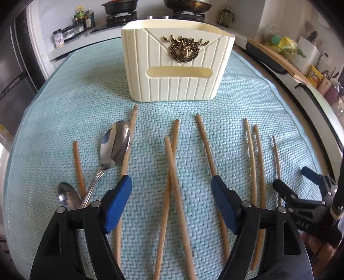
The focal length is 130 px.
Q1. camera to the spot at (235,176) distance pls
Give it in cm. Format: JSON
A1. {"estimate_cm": 15.9}

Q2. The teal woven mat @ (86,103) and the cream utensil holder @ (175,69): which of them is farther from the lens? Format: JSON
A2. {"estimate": "teal woven mat"}

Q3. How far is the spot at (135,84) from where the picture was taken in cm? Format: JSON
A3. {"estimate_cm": 18.4}

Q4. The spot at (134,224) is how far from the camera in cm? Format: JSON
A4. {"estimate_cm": 12.3}

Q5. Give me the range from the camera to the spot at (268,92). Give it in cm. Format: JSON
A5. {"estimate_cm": 28.5}

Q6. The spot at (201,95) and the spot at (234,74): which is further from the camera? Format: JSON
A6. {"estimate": "spot at (234,74)"}

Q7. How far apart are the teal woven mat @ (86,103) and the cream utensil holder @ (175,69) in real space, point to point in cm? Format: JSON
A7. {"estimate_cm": 18.2}

